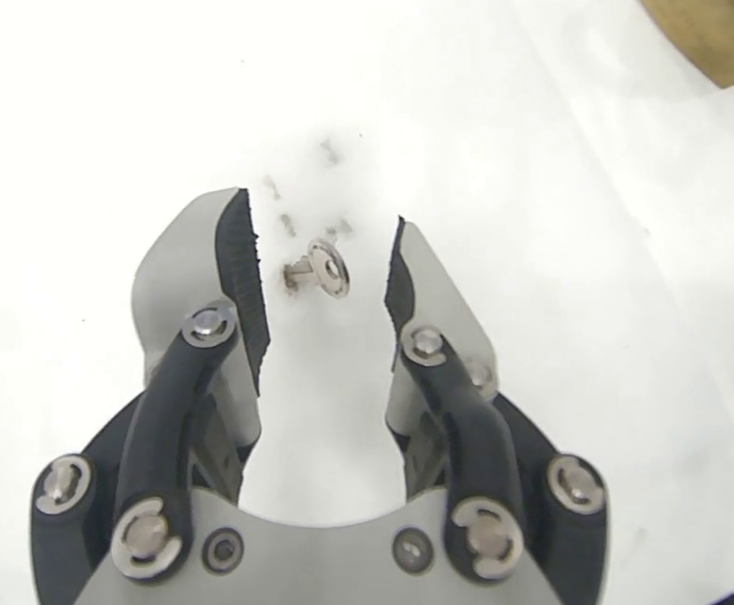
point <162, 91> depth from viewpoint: 0.146 m.
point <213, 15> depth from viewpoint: 0.142 m.
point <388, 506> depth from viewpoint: 0.165 m.
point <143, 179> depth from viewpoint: 0.151 m.
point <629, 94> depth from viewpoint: 0.144 m.
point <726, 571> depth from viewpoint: 0.169 m.
